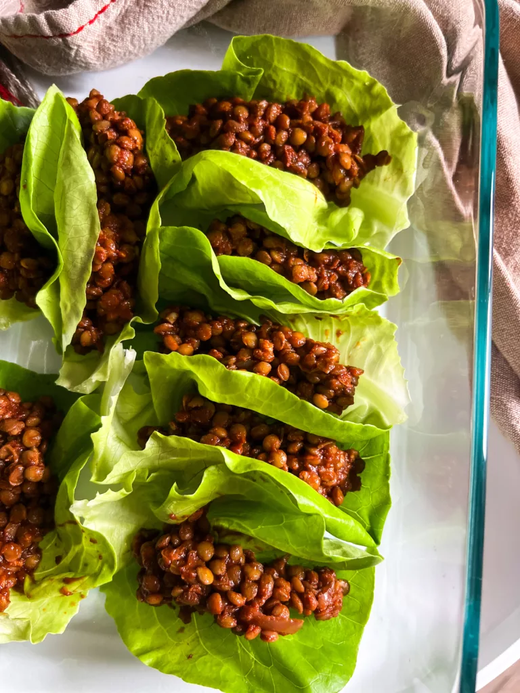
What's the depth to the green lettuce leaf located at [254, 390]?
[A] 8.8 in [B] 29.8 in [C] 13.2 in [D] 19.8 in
C
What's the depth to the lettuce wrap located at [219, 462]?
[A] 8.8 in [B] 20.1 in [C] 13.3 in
C
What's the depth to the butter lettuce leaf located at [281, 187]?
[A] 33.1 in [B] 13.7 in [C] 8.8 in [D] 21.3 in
B
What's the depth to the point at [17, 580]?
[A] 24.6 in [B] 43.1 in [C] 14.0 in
C
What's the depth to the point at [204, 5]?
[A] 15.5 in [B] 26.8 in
A
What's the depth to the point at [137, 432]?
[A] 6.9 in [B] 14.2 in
B
